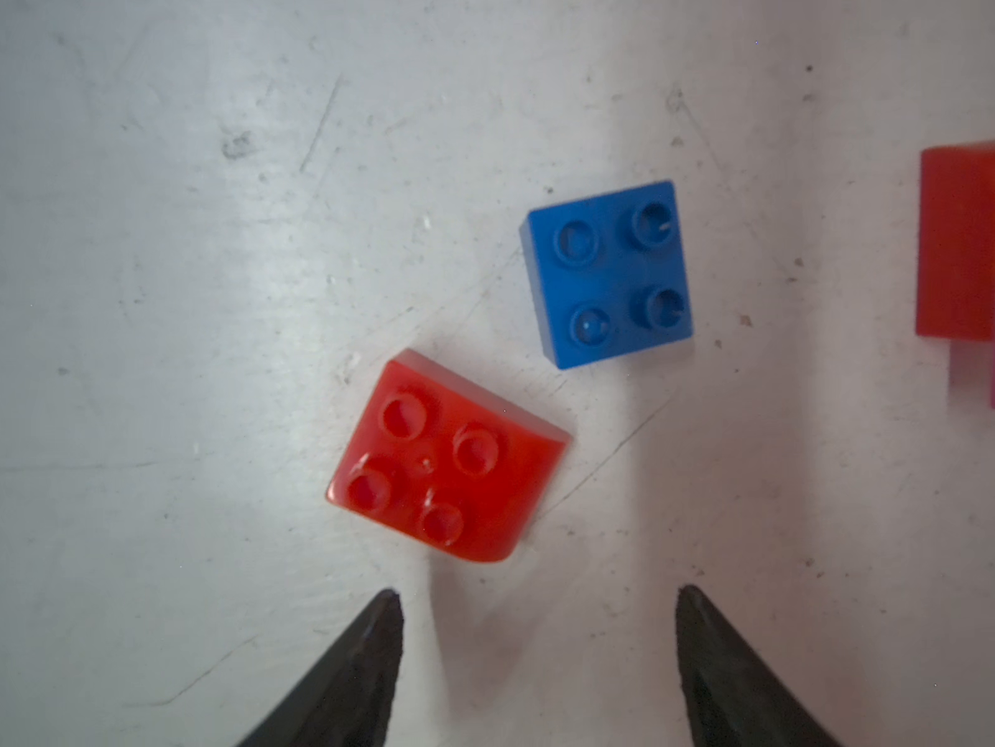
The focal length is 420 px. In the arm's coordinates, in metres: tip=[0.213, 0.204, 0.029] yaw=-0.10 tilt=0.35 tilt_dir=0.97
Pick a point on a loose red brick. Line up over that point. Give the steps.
Loose red brick: at (444, 459)
Spot straight below the gripper: (531, 546)
Error right in the image: about -0.022 m
Error up in the image: about 0.033 m
Image right, in the arm's axes = (cos(yaw), sin(yaw)) = (cos(-0.10), sin(-0.10)) = (0.995, -0.100)
Image up, in the arm's axes = (-sin(yaw), cos(yaw)) = (0.100, 0.995)
Move = error right * image right + error up * image up = -0.022 * (0.995, -0.100) + 0.033 * (0.100, 0.995) = (-0.019, 0.035) m
New position = tip + move = (0.213, 0.204) + (-0.019, 0.035) = (0.194, 0.239) m
Length of the move = sqrt((-0.019)^2 + 0.035^2) = 0.040 m
Lined up to begin with (within 0.02 m)? 0.040 >= 0.02, so no
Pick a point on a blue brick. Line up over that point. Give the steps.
Blue brick: at (609, 271)
Spot straight below the gripper: (531, 546)
Error right in the image: about 0.015 m
Error up in the image: about 0.071 m
Image right, in the arm's axes = (cos(yaw), sin(yaw)) = (cos(-0.10), sin(-0.10)) = (0.995, -0.100)
Image up, in the arm's axes = (-sin(yaw), cos(yaw)) = (0.100, 0.995)
Move = error right * image right + error up * image up = 0.015 * (0.995, -0.100) + 0.071 * (0.100, 0.995) = (0.022, 0.069) m
New position = tip + move = (0.213, 0.204) + (0.022, 0.069) = (0.235, 0.273) m
Length of the move = sqrt(0.022^2 + 0.069^2) = 0.072 m
Lined up to begin with (within 0.02 m)? 0.072 >= 0.02, so no
